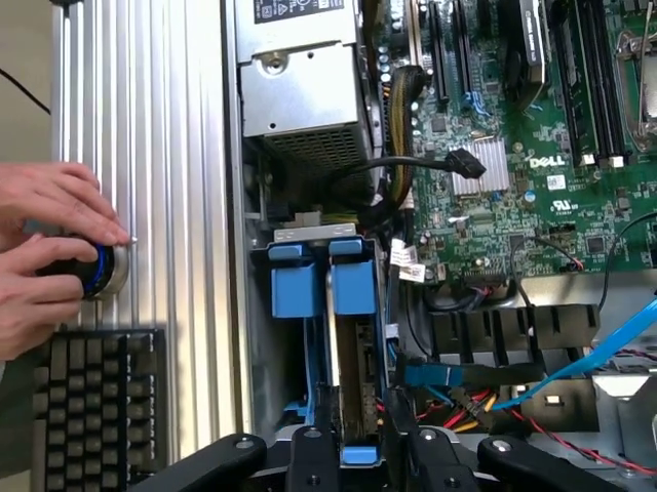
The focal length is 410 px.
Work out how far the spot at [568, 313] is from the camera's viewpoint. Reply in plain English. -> Somewhere near 0.247 m.
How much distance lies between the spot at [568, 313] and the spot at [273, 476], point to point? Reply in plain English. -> It's about 0.225 m.
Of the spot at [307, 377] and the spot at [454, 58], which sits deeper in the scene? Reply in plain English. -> The spot at [454, 58] is deeper.
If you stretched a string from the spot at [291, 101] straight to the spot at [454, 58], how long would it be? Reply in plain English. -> Straight line: 0.207 m.
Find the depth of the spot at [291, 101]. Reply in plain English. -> 0.216 m or so.
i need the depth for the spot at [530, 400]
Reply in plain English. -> I'd say 0.238 m.
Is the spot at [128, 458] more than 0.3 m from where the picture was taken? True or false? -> True
